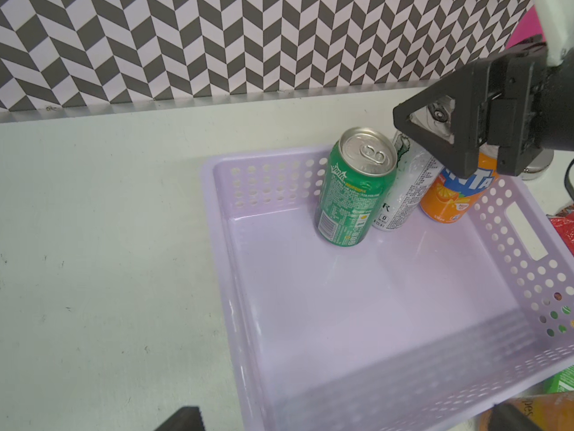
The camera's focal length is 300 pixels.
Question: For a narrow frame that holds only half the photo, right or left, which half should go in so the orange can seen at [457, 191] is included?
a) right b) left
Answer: a

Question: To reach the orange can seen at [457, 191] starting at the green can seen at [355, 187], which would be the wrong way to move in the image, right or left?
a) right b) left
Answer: b

